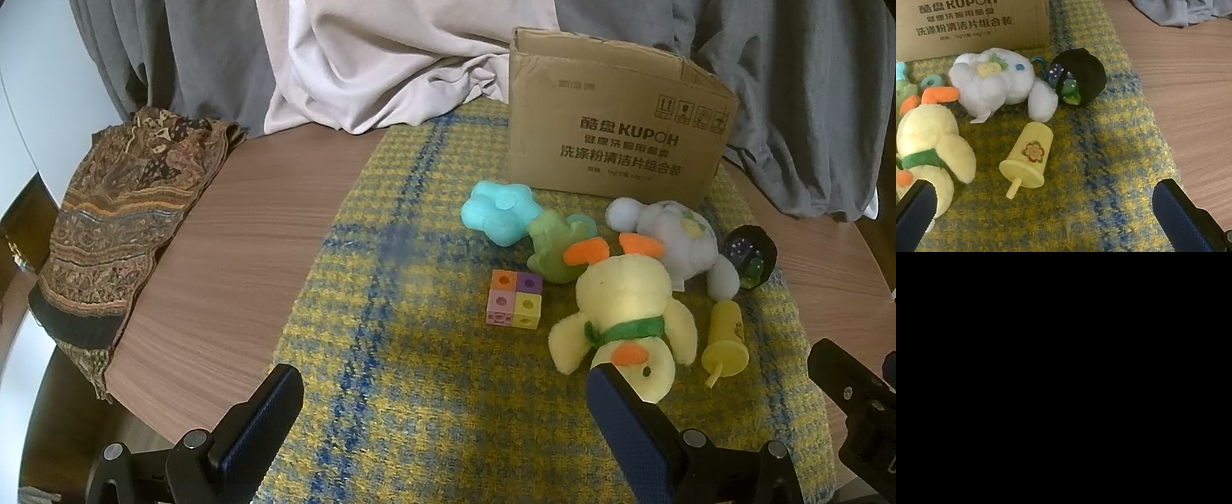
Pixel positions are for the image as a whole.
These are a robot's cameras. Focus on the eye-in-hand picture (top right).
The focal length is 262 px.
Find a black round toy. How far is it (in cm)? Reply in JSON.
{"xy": [1078, 78], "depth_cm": 26.2}
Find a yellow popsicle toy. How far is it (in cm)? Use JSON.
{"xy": [1028, 154], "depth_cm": 22.6}
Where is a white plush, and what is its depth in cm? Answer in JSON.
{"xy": [998, 80], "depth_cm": 25.6}
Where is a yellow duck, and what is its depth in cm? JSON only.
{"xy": [932, 150], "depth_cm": 21.4}
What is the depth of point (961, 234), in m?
0.213
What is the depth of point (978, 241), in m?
0.208
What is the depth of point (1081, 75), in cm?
26.3
